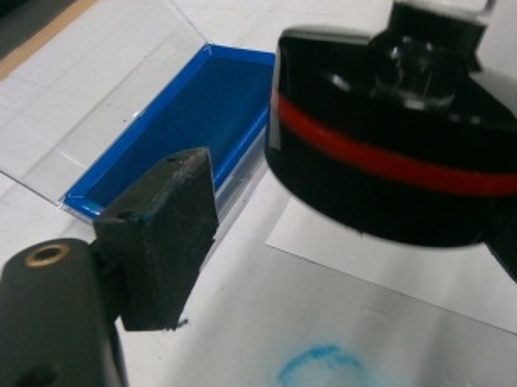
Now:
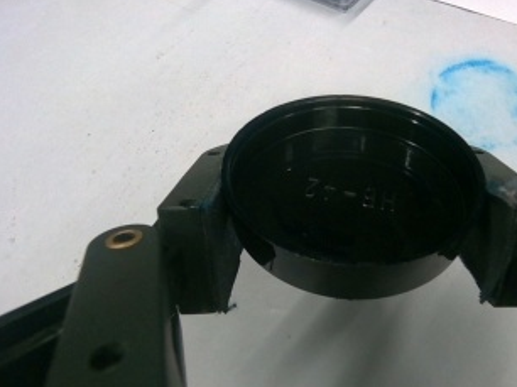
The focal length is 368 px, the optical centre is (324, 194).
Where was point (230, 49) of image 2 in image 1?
hidden
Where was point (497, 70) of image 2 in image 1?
[343, 362]
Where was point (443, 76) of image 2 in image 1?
[282, 380]
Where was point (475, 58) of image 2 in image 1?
[319, 343]
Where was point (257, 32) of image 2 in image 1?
hidden
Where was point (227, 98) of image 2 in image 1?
out of view
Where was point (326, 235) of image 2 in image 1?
out of view
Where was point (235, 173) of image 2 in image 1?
on the gripper
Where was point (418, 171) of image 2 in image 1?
out of view
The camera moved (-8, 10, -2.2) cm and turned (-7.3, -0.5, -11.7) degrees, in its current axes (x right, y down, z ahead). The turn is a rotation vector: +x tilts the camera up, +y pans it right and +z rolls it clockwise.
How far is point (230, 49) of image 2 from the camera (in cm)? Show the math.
Match in image 1: hidden, so can't triangulate
Depth by eye ≈ 19.3 cm
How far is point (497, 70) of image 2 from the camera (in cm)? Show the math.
Match in image 1: (343, 362)
Lens distortion: small
Without the rotation = (343, 362) rotated by (7.3, 0.5, 11.7) degrees = (317, 309)
Parallax in y = 309 - 70 = 239 px
Pixels from centre = 309 - 194 = 115 px
Depth = (focal length · move down - pixels from centre · move ahead) / parallax = (368 · 10 - 115 · (-2.2)) / 239 = (3680 - (-253)) / 239 = 3933 / 239 = 16.5 cm
